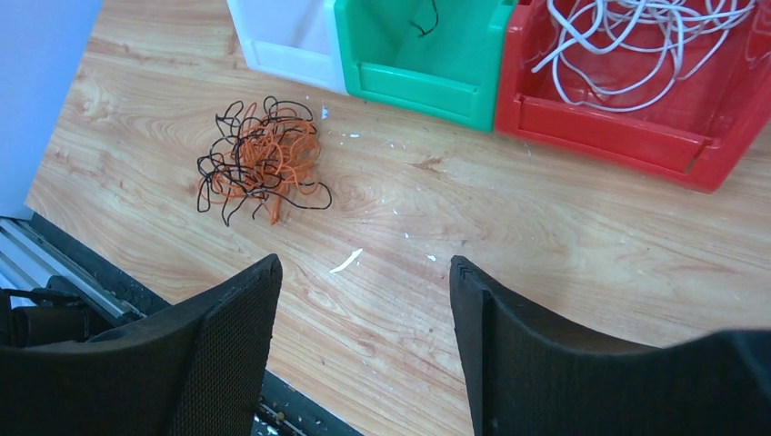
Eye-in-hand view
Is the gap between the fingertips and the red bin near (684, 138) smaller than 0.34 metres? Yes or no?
Yes
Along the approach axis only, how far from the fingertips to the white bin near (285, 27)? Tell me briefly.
Approximately 0.292 metres.
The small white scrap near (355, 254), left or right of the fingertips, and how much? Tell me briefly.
0.016 metres left, approximately.
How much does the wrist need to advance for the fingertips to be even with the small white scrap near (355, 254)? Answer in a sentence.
The small white scrap near (355, 254) is 0.097 metres ahead.
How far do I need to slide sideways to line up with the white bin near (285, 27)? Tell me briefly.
Maybe 0.087 metres left.
